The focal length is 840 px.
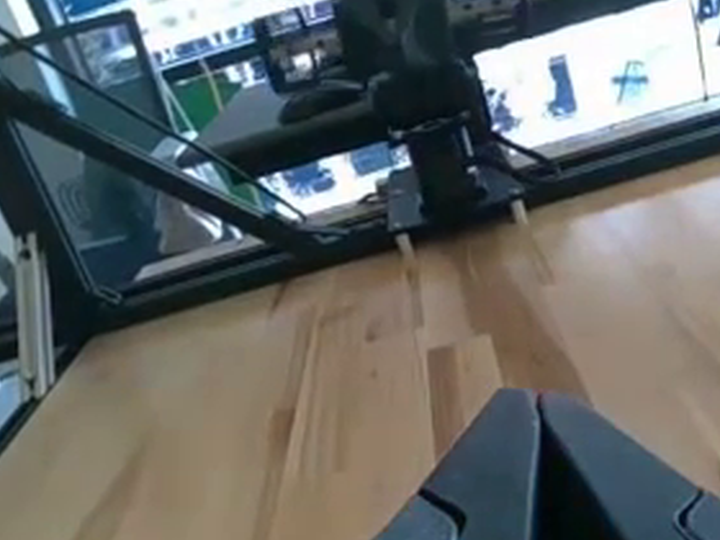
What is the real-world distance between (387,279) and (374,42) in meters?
0.22

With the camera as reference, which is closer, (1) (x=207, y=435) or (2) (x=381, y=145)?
(1) (x=207, y=435)

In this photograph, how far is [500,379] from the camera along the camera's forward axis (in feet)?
1.61

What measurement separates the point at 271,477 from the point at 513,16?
1.100 ft

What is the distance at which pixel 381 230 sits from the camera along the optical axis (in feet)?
2.51

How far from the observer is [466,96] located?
715 millimetres

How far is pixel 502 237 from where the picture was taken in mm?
703

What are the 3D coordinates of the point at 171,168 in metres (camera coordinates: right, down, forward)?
(-0.163, -0.089, 0.764)

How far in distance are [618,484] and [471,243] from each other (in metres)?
0.64

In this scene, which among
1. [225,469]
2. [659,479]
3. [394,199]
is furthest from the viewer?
[394,199]

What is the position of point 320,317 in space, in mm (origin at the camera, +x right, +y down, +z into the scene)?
(-29, 37, 669)

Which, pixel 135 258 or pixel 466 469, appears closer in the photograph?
pixel 466 469

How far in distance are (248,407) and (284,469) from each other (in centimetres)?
9.4

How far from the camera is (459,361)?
52.9 cm

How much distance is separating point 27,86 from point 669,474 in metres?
0.75

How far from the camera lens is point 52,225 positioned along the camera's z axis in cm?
76.0

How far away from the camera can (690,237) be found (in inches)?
22.94

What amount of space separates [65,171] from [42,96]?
0.08m

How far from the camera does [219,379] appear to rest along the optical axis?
626 millimetres

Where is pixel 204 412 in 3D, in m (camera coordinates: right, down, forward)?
(-0.102, 0.096, 0.579)

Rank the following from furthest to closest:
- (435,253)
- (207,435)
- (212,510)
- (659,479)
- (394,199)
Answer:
1. (394,199)
2. (435,253)
3. (207,435)
4. (212,510)
5. (659,479)

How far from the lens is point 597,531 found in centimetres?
7.2

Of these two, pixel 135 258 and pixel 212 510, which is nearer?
pixel 212 510
